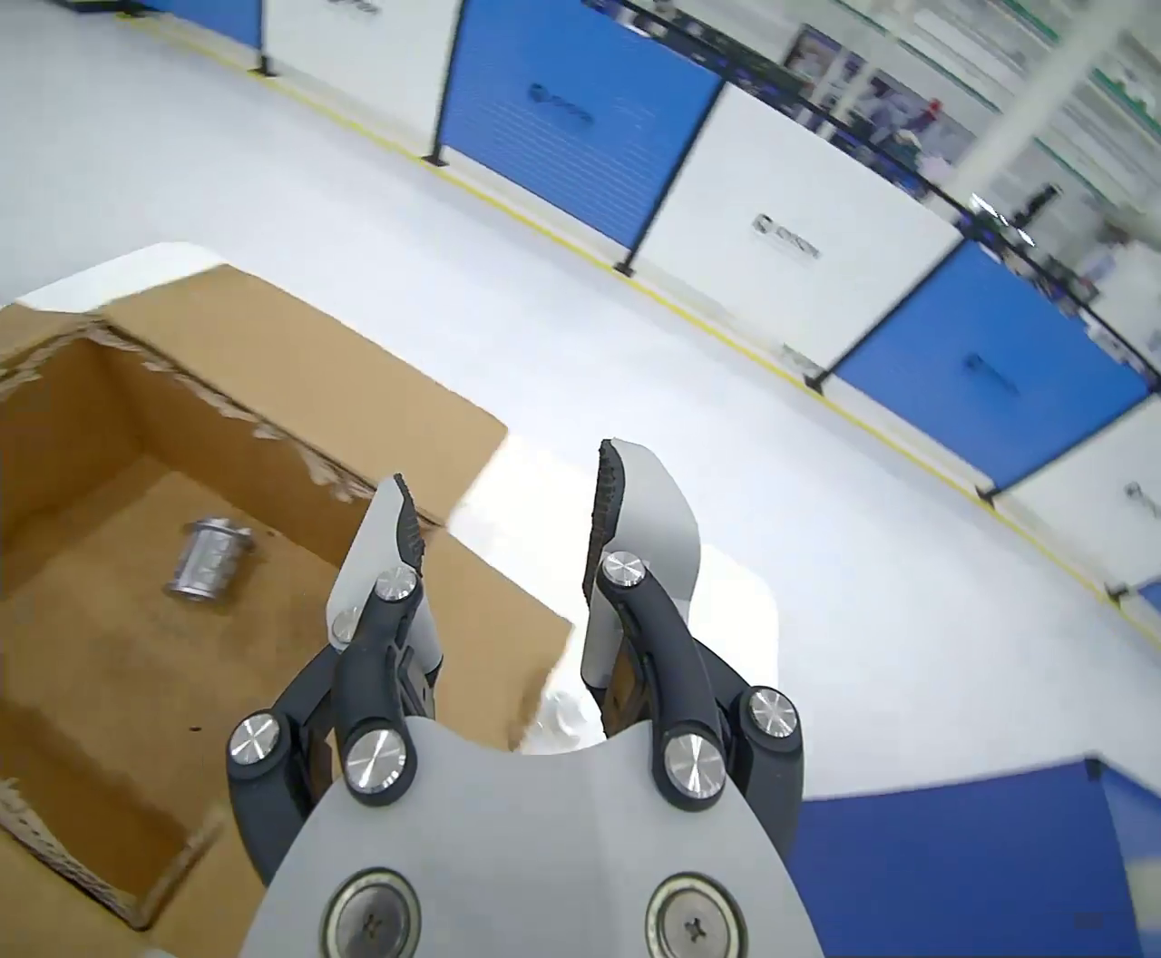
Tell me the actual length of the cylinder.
2.6 inches
